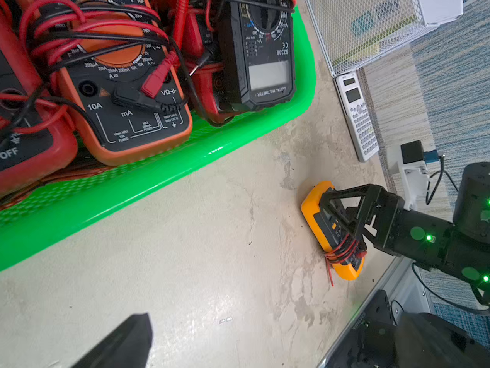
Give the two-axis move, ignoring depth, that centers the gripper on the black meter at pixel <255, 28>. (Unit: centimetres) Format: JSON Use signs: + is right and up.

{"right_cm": -1.5, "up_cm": 9.4}

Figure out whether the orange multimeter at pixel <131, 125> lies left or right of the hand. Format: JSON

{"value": "left"}

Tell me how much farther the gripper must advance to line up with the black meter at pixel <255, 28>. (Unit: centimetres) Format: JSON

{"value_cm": 16.0}

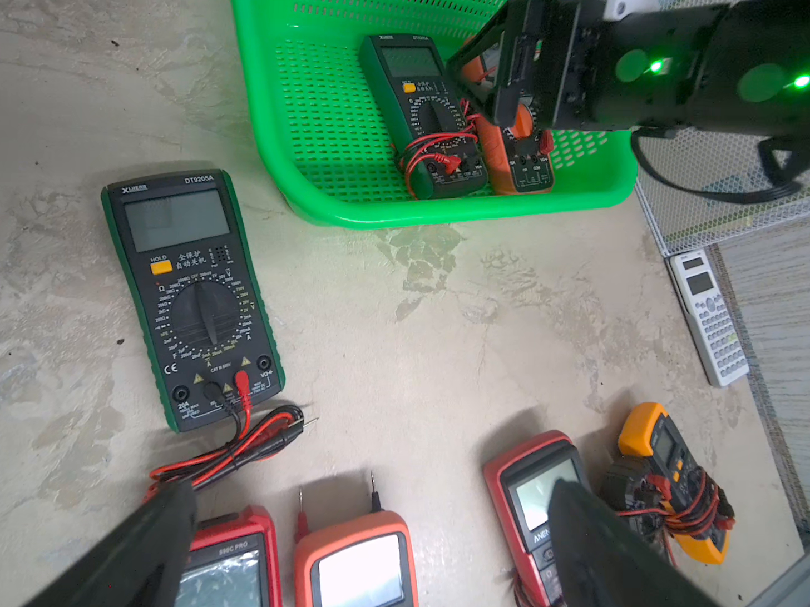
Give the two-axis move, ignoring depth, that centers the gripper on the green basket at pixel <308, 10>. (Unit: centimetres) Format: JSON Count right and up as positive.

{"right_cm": -5.9, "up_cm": 14.6}

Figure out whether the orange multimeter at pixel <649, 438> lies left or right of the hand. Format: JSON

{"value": "right"}

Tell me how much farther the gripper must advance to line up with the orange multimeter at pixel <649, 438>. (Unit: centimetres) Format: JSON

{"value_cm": 20.8}

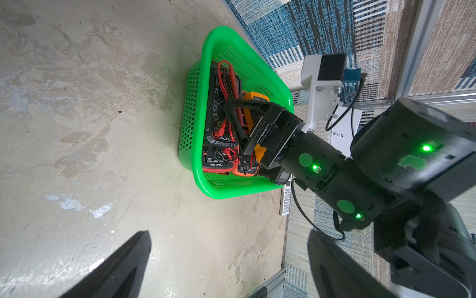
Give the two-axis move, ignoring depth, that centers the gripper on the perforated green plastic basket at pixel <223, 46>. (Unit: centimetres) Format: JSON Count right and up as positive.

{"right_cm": -1.1, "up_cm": 10.0}

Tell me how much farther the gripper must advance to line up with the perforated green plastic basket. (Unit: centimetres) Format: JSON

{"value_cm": 26.9}

